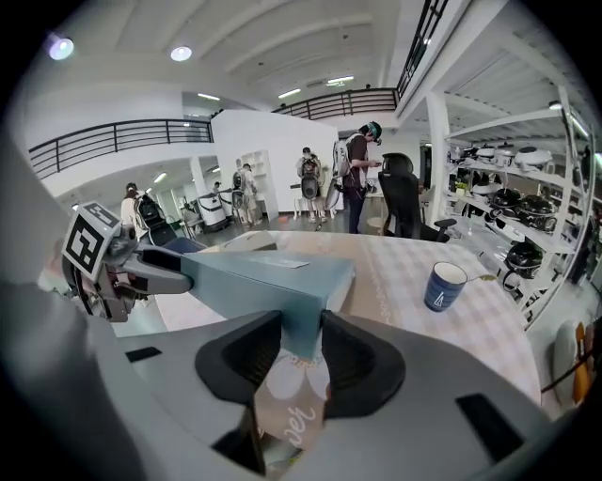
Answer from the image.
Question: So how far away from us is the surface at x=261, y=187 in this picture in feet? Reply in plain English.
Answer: The surface at x=261, y=187 appears at a camera distance of 12.3 ft.

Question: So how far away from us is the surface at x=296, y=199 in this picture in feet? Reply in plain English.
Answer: The surface at x=296, y=199 appears at a camera distance of 11.6 ft.

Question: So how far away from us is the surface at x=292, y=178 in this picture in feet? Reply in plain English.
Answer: The surface at x=292, y=178 appears at a camera distance of 11.5 ft.

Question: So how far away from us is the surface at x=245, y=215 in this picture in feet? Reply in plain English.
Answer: The surface at x=245, y=215 appears at a camera distance of 12.6 ft.

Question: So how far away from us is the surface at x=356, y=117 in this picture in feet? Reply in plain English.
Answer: The surface at x=356, y=117 appears at a camera distance of 10.9 ft.

